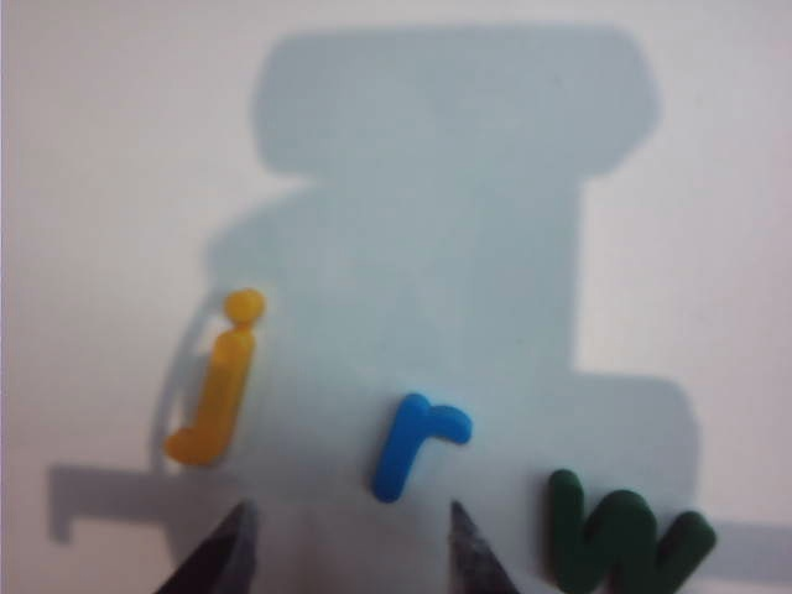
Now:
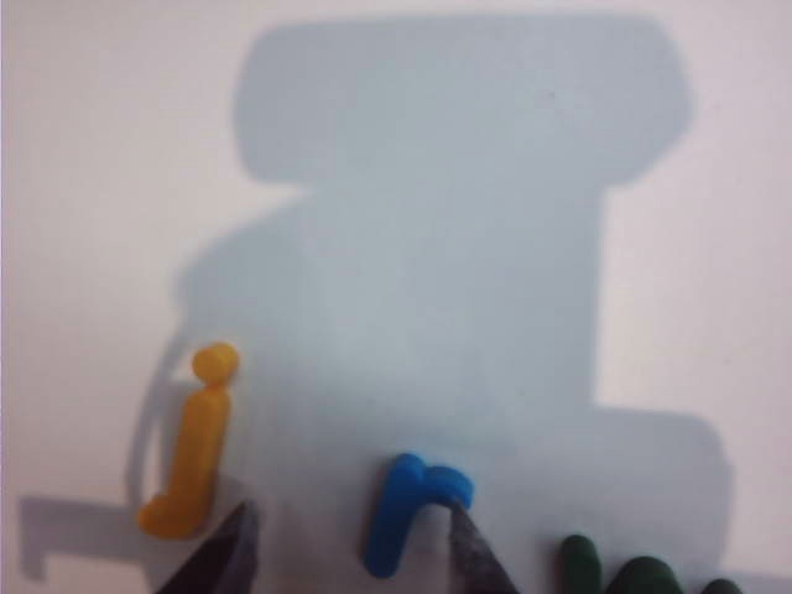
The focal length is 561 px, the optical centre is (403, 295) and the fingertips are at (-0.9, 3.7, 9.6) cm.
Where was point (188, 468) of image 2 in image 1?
[215, 400]
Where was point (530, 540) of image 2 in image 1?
[521, 473]
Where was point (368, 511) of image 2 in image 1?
[378, 441]
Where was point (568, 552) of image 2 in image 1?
[555, 484]
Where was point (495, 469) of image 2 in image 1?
[492, 408]
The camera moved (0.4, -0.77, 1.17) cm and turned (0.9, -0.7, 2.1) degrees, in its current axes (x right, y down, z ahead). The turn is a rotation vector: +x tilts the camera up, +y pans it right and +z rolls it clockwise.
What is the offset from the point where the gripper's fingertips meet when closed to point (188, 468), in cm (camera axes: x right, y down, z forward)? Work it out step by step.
Same point in image 1: (215, 400)
Lens distortion: small
Without the rotation = (215, 400) rotated by (-0.9, 0.7, -2.1) degrees = (226, 415)
Parallax in y = 415 − 468 = -53 px
Pixels from centre = 415 − 295 = 120 px
Depth = (focal length × move down − pixels from centre × move ahead) ÷ parallax = (561 × (-0.77) − 120 × 1.17) ÷ (-53) = (-431.97 − 140.4) ÷ (-53) = -572.37 ÷ (-53) = 10.8 cm
Right of the camera = (x − centre x) × depth ÷ focal length = (188 − 403) × 10.8 ÷ 561 = -4.1 cm
Down from the camera = (y − centre y) × depth ÷ focal length = (468 − 295) × 10.8 ÷ 561 = 3.3 cm
Offset = (right, down, depth) − fingertips = (-4.1, 3.3, 10.8) − (-0.9, 3.7, 9.6) = (-3.2, -0.4, 1.2) cm
Between the fingers? maybe
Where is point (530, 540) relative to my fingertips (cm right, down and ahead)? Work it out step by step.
Same point in image 1: (521, 473)
Lens distortion: small
Without the rotation = (521, 473) rotated by (-0.9, 0.7, -2.1) degrees = (535, 479)
Parallax in y = 479 − 540 = -61 px
Pixels from centre = 479 − 295 = 184 px
Depth = (focal length × move down − pixels from centre × move ahead) ÷ parallax = (561 × (-0.77) − 184 × 1.17) ÷ (-61) = (-431.97 − 215.28) ÷ (-61) = -647.25 ÷ (-61) = 10.6 cm
Right of the camera = (x − centre x) × depth ÷ focal length = (530 − 403) × 10.6 ÷ 561 = 2.4 cm
Down from the camera = (y − centre y) × depth ÷ focal length = (540 − 295) × 10.6 ÷ 561 = 4.6 cm
Offset = (right, down, depth) − fingertips = (2.4, 4.6, 10.6) − (-0.9, 3.7, 9.6) = (3.3, 0.9, 1.0) cm
Between the fingers? maybe
